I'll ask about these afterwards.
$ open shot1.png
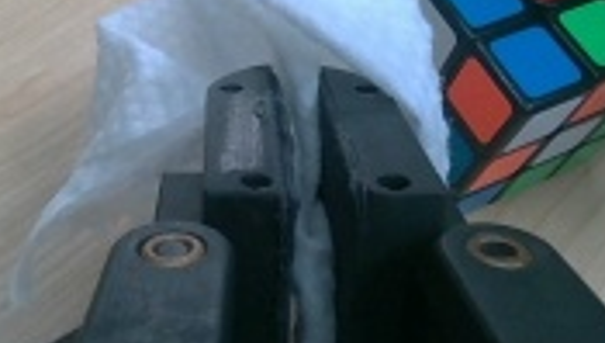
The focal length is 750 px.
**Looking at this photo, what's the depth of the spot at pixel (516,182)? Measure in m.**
About 0.190 metres.

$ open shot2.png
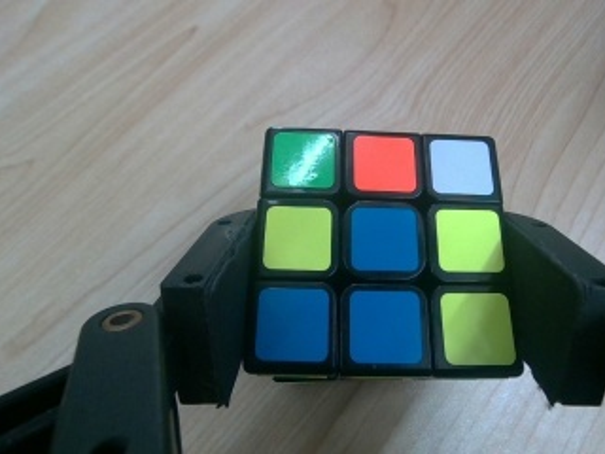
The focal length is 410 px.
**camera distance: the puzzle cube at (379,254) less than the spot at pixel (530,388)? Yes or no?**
Yes.

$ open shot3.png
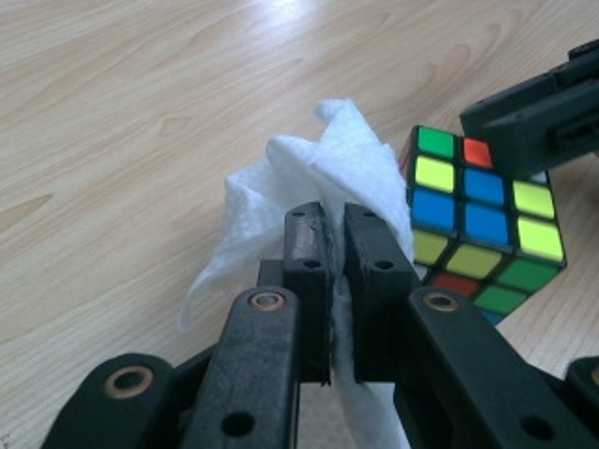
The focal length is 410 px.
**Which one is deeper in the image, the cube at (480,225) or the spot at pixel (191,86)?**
The spot at pixel (191,86).

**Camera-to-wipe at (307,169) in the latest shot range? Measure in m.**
About 0.111 metres.

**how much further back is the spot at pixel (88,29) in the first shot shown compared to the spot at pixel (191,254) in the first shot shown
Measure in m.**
About 0.133 metres.

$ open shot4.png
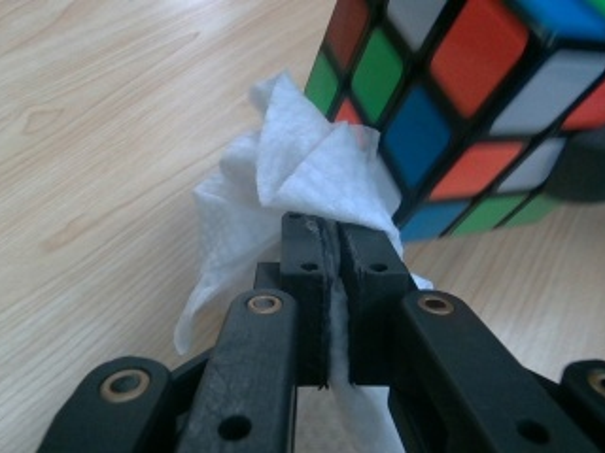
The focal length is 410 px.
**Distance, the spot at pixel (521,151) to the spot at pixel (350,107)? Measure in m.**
About 0.038 metres.

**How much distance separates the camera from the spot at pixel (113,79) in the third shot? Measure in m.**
About 0.245 metres.

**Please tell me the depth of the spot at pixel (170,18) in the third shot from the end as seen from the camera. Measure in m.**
About 0.200 metres.

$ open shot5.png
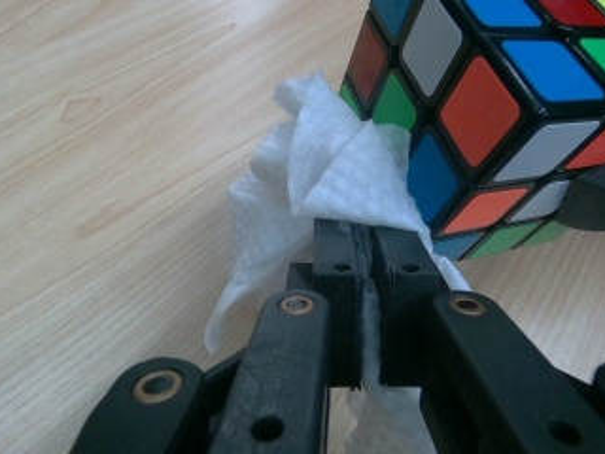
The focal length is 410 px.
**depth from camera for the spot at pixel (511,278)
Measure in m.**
About 0.183 metres.

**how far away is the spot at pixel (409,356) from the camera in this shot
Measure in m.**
About 0.075 metres.

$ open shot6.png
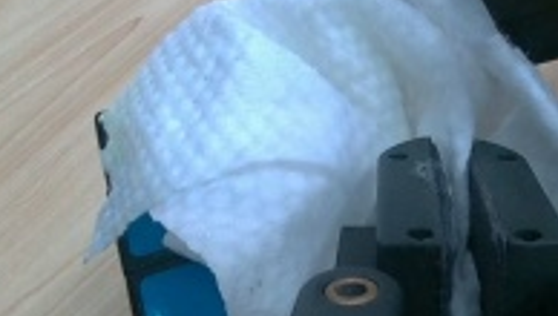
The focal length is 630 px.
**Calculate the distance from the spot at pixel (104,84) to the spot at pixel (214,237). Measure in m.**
About 0.175 metres.

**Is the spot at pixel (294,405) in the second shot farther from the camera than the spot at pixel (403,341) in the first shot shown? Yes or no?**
Yes.

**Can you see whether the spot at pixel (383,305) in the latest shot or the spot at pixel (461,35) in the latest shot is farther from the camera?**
The spot at pixel (461,35) in the latest shot.

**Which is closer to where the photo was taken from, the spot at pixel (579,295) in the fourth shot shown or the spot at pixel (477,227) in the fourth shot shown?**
The spot at pixel (477,227) in the fourth shot shown.

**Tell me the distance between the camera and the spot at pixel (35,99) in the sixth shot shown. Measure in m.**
About 0.261 metres.

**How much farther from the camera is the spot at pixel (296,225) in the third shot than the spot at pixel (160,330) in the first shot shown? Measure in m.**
0.034 metres.

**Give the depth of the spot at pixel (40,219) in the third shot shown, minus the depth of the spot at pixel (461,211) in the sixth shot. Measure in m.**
0.094 metres.

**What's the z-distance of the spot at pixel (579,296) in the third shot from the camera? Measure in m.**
About 0.199 metres.

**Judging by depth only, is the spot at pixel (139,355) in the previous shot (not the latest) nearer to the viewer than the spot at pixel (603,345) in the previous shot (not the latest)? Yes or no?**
Yes.

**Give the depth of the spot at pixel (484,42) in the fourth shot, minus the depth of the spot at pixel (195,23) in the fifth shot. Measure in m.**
-0.175 metres.

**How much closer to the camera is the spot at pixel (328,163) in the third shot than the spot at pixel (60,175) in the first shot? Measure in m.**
0.074 metres.

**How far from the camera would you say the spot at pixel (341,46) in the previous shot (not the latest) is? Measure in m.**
About 0.247 metres.

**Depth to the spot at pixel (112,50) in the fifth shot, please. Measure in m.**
About 0.221 metres.

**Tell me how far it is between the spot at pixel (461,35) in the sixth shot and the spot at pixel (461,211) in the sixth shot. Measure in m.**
About 0.031 metres.

